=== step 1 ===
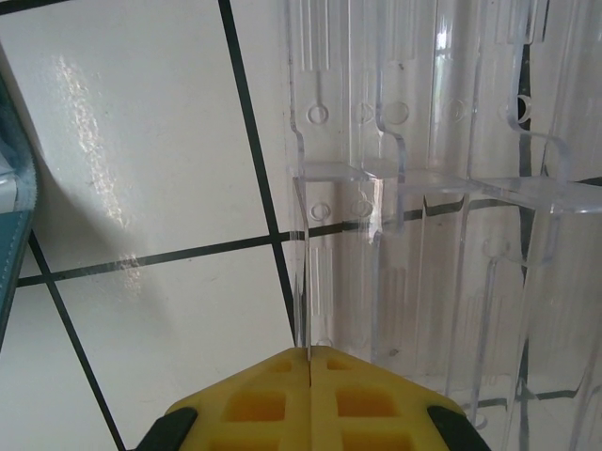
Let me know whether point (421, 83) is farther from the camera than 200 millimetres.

no

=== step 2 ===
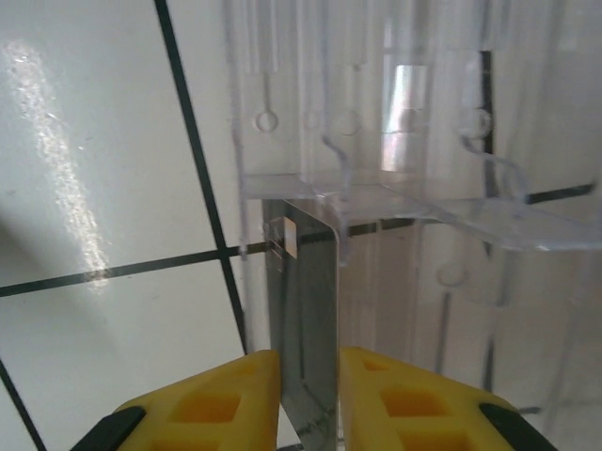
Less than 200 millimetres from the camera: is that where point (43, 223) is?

yes

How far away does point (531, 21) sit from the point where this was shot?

118 millimetres

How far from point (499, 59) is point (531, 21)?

14 millimetres

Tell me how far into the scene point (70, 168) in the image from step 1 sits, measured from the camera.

144 millimetres

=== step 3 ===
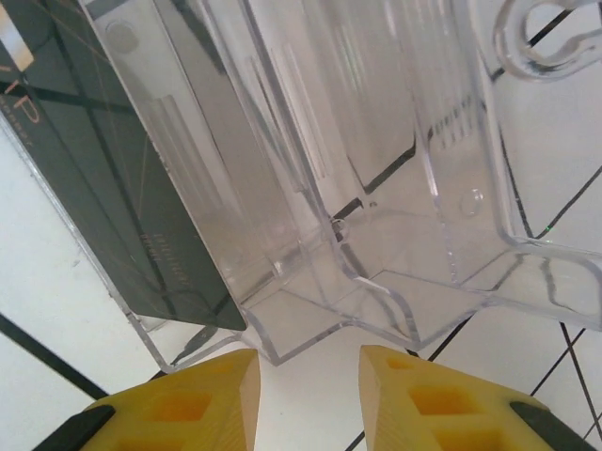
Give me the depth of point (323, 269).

153 millimetres

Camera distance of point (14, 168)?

101 millimetres

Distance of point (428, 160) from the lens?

167 millimetres

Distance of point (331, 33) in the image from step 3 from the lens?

135 millimetres

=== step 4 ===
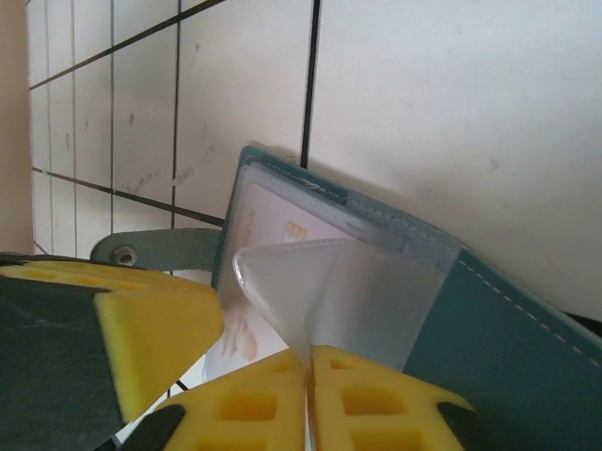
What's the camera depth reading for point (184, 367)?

109 millimetres

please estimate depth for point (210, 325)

119 millimetres

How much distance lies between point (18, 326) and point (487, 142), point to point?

122 millimetres

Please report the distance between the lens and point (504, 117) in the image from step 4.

86 millimetres

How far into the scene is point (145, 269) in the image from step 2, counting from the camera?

140 millimetres

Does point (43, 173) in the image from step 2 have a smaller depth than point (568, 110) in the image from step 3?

yes

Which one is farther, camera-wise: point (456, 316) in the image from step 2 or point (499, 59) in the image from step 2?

point (456, 316) in the image from step 2

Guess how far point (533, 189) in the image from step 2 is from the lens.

136 millimetres

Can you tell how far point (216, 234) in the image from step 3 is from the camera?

130 millimetres

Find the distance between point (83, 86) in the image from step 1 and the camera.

135 millimetres

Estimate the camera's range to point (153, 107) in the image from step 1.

137 millimetres

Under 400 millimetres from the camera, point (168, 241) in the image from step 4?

yes

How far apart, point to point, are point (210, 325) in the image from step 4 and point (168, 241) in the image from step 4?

60 millimetres

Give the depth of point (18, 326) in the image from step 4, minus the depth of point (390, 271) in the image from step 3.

-74 millimetres

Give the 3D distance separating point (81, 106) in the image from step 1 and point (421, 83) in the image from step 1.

125 millimetres

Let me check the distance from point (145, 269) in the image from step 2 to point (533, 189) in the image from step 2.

147 millimetres

